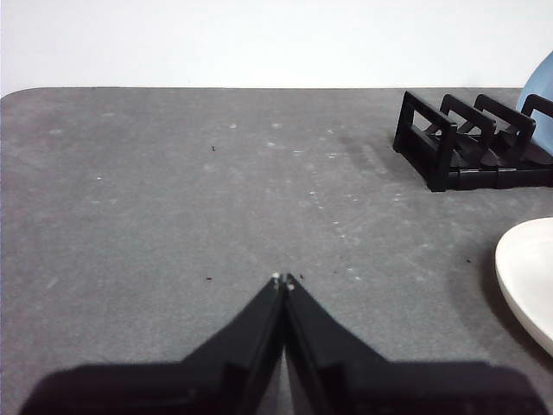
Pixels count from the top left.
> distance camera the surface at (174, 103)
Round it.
25 inches
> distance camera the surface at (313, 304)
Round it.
4 inches
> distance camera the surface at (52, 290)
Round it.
11 inches
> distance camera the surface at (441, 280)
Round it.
12 inches
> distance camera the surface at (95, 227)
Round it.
14 inches
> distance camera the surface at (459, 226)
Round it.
15 inches
